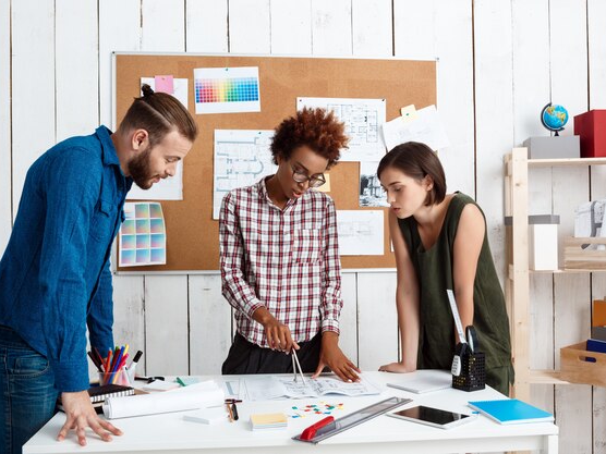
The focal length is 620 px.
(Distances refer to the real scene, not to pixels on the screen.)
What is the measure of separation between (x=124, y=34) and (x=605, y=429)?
9.92ft

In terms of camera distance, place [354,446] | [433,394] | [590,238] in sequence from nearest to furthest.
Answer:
[354,446], [433,394], [590,238]

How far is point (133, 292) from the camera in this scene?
2897mm

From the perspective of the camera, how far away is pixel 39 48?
2902 millimetres

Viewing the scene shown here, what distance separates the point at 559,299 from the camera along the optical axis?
3.06 meters

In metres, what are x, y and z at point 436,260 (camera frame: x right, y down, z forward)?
(0.43, 0.11, 1.98)

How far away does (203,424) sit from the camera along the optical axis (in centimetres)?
143

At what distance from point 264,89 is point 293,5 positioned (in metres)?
0.43

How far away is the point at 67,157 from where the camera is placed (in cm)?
142

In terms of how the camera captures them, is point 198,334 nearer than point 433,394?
No

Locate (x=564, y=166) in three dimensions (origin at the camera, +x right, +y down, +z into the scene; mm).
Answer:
(1291, -302, 3041)

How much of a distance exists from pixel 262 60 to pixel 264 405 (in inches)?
73.1

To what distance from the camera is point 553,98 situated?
10.1 feet

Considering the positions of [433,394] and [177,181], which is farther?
[177,181]

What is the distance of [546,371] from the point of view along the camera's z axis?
2920mm

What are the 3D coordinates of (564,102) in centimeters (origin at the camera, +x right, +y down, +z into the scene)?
(131, -62, 308)

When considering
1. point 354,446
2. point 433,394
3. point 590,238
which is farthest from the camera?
point 590,238

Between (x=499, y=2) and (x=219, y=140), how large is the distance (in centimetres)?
155

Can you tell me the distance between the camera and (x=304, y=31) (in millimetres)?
2983

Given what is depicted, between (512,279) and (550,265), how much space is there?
0.18 meters

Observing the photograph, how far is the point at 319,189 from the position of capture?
2960 millimetres

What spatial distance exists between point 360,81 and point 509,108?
2.50 feet

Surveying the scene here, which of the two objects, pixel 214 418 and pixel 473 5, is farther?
pixel 473 5
